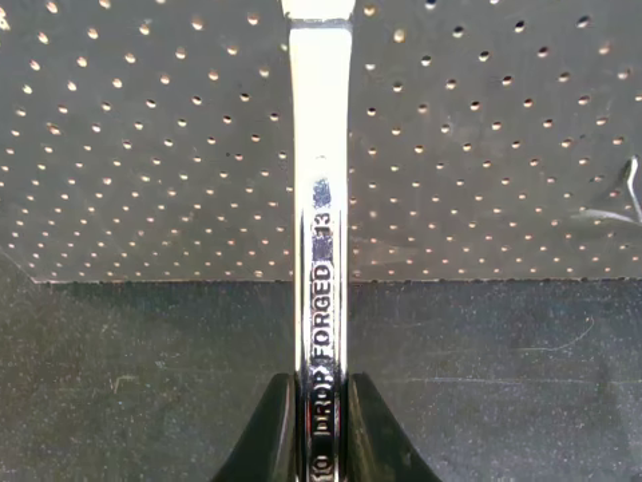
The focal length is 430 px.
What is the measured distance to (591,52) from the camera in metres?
0.196

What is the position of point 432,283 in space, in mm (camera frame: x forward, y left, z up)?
(339, -87, -33)

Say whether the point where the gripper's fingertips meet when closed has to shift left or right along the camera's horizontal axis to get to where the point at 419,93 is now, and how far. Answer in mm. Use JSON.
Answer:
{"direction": "right", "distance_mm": 51}

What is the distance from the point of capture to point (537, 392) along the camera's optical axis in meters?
0.292

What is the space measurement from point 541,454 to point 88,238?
13.65 inches

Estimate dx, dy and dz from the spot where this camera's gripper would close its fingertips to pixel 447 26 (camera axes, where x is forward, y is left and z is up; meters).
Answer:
(0.094, -0.057, 0.130)

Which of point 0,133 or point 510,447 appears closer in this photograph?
point 0,133

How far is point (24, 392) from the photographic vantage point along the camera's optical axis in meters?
0.329

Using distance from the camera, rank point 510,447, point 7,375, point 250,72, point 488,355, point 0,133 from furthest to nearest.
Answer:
point 7,375, point 488,355, point 510,447, point 0,133, point 250,72

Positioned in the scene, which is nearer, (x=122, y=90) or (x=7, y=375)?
(x=122, y=90)

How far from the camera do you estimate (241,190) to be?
27.6 centimetres

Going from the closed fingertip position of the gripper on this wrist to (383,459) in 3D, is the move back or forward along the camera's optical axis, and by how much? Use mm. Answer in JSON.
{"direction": "back", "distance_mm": 33}

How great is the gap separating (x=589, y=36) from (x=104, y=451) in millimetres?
377

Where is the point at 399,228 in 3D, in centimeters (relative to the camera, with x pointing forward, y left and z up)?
(29.5, -5.3, 0.9)

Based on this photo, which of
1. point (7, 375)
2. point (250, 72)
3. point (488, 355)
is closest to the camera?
point (250, 72)

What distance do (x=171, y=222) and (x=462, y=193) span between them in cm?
19.6

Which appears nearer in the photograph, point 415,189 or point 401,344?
point 415,189

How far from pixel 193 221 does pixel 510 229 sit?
0.706 feet

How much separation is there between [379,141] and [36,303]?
325mm

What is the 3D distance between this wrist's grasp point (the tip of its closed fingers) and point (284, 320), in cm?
24.3

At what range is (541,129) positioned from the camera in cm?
22.8

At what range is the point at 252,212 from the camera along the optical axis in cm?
29.2

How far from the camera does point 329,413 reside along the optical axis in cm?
8.3

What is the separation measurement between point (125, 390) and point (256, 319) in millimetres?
111

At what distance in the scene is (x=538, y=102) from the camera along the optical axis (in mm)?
216

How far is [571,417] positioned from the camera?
0.283m

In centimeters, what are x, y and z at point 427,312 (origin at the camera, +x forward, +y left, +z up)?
(32.8, -8.0, -5.4)
